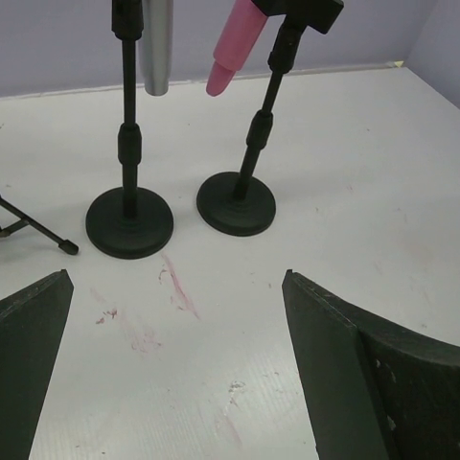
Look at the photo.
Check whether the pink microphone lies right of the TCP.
Yes.
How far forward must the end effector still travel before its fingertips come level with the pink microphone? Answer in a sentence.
The pink microphone lies ahead of the gripper tips, along the gripper axis, by 264 mm.
